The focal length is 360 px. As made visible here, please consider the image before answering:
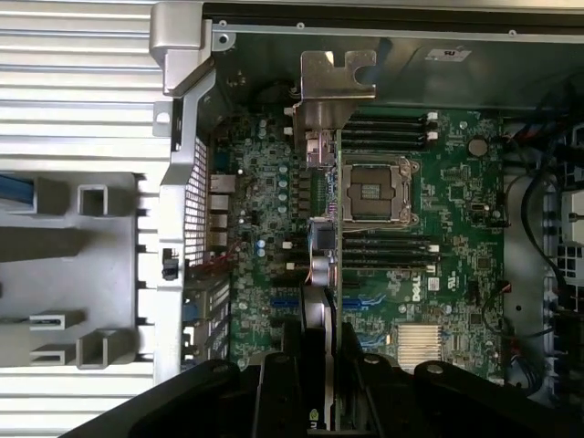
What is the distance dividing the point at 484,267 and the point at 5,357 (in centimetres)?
51.7

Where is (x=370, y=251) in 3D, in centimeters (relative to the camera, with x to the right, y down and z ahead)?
(8.0, 2.9, 37.2)

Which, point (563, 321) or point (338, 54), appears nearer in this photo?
point (338, 54)

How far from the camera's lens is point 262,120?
37.1 centimetres

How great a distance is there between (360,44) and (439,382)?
22.3 cm

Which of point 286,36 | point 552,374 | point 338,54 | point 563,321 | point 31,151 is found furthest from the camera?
point 31,151

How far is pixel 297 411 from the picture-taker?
0.085 meters

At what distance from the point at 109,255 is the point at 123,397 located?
155 mm

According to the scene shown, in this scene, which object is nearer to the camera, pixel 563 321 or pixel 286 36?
pixel 286 36

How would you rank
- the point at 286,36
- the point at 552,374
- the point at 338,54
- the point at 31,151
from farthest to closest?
1. the point at 31,151
2. the point at 552,374
3. the point at 338,54
4. the point at 286,36

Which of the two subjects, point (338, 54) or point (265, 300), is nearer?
point (338, 54)

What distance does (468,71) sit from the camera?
29.9 centimetres

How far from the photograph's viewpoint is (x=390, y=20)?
0.761ft

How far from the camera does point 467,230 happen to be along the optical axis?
37.7 centimetres

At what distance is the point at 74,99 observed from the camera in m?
0.399

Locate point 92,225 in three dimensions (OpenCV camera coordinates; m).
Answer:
(-0.216, 0.003, 0.387)

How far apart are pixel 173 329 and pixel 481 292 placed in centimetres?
31.2

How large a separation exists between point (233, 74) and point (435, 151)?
8.73 inches

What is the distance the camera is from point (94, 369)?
34.9 cm

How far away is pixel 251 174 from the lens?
1.231 ft

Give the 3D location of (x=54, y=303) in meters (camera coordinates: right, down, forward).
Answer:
(-0.256, 0.087, 0.383)

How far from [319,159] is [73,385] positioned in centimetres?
38.7

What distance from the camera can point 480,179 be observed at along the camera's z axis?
37.9 cm
